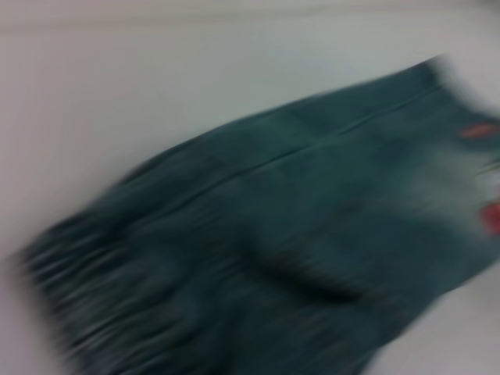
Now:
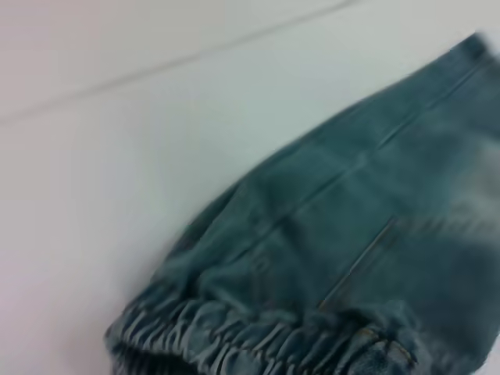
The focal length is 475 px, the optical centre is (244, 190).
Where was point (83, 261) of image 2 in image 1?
[46, 174]
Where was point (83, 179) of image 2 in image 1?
[57, 96]
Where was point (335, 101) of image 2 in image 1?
[321, 78]
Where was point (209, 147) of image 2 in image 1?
[192, 93]
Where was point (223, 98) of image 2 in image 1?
[212, 52]
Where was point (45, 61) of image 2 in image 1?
out of view
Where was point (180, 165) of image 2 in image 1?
[161, 103]
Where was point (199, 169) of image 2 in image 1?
[179, 111]
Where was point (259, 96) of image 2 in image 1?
[248, 58]
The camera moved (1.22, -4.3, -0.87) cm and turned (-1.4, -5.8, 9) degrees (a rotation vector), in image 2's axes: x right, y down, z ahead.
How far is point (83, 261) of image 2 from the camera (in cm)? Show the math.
In image 1: (46, 174)
Lens distortion: small
With the camera's turn undone = (46, 174) rotated by (1.4, 5.8, -9) degrees = (99, 190)
Shift in y = 190 - 261 = -71 px
Pixels from centre = 190 - 190 = 0 px
Depth = (focal length · move down - pixels from centre · move ahead) / shift = (475 · (-4.3) - 0 · (-0.87)) / (-71) = (-2042.5 - 0) / (-71) = -2042.5 / (-71) = 28.8 cm
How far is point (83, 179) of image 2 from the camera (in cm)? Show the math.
In image 1: (57, 96)
Lens distortion: small
With the camera's turn undone = (57, 96) rotated by (1.4, 5.8, -9) degrees = (97, 113)
Shift in y = 113 - 179 = -66 px
Pixels from centre = 113 - 190 = -77 px
Depth = (focal length · move down - pixels from centre · move ahead) / shift = (475 · (-4.3) - (-77) · (-0.87)) / (-66) = (-2042.5 - 66.99) / (-66) = -2109.49 / (-66) = 32.0 cm
